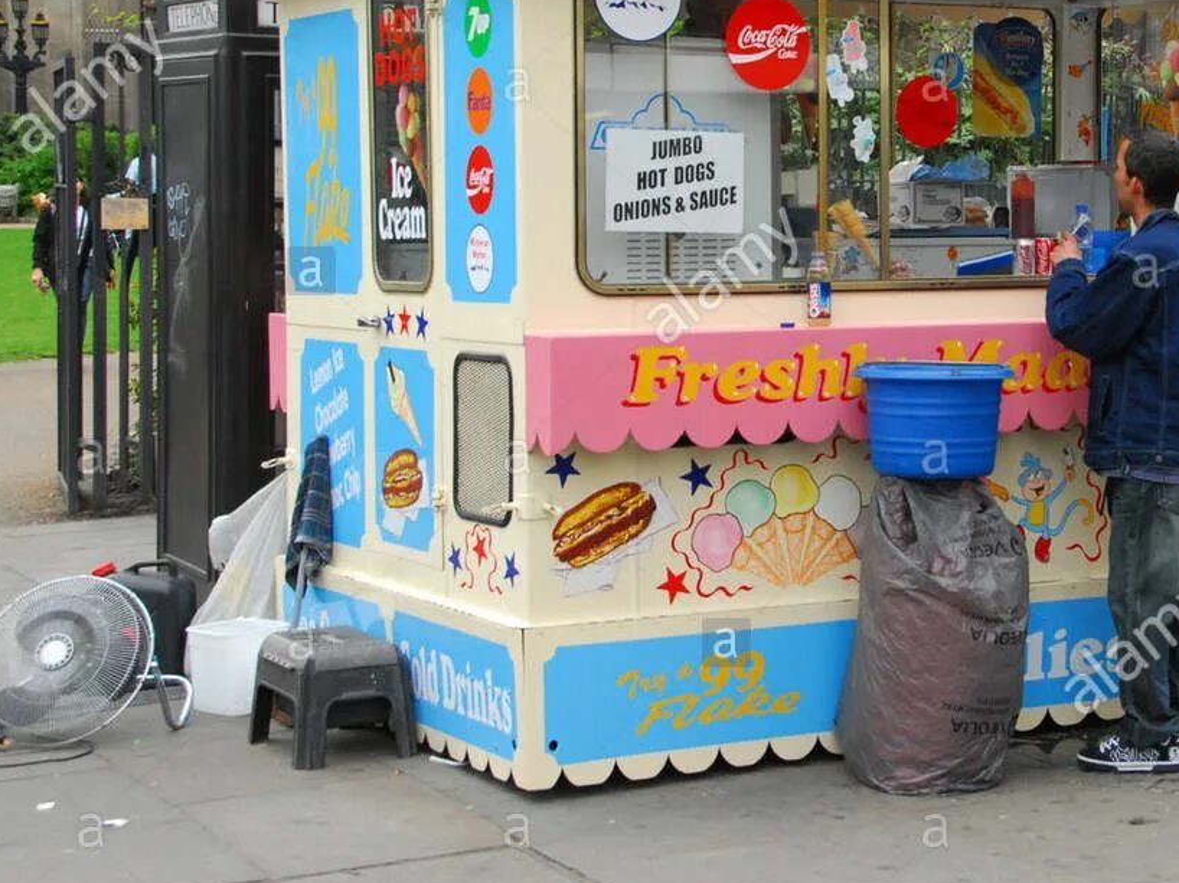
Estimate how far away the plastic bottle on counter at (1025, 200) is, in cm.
860.2
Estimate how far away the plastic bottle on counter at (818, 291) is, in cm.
716.0
